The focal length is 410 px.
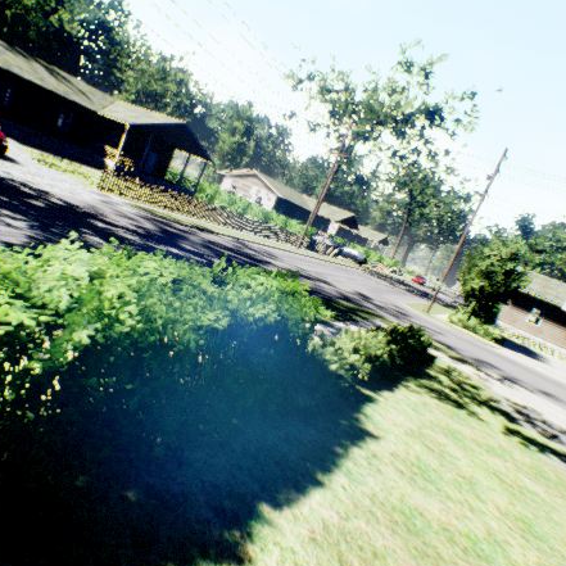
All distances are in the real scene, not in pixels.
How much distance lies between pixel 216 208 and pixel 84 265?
2628 centimetres

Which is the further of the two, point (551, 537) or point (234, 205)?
point (234, 205)

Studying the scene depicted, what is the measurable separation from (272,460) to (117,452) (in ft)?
7.37

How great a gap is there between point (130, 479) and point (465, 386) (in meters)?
11.7

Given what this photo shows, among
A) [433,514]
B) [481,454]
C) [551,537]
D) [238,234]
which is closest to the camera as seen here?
[433,514]

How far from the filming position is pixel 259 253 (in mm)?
23700

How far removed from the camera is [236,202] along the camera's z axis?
4641 centimetres

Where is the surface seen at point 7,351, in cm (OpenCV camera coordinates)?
(-170, 42, 243)

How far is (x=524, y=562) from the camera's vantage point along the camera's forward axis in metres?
5.44

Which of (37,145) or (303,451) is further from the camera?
(37,145)

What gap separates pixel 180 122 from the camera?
35092mm

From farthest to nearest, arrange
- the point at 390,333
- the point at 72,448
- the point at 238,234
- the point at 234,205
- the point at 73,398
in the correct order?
the point at 234,205 → the point at 238,234 → the point at 390,333 → the point at 72,448 → the point at 73,398

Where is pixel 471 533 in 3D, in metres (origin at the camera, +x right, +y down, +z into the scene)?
(2.29, 3.06, 5.52)

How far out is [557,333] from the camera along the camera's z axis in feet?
126

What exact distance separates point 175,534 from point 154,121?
35563 mm

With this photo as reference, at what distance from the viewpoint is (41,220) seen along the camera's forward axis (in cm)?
1060

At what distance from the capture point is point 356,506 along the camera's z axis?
16.2 ft

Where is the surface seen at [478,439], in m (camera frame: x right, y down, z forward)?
(3.94, 3.16, 9.02)

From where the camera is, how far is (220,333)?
12.7 ft

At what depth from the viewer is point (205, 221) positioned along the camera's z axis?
1088 inches

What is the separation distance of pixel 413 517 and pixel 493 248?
85.8 feet

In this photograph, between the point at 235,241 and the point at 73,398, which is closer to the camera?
the point at 73,398

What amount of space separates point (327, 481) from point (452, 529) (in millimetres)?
1652
